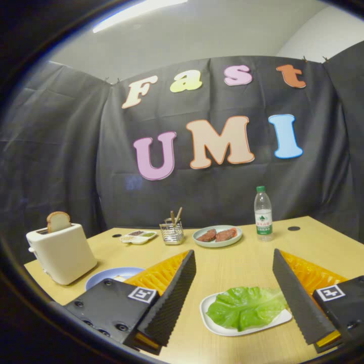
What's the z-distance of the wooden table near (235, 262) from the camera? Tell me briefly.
Looks like 0.417m.
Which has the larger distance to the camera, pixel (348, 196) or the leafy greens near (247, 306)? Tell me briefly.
Pixel (348, 196) is the farther one.
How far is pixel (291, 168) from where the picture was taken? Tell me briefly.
About 0.771m from the camera.
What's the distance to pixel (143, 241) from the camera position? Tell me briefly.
I'd estimate 0.719m.
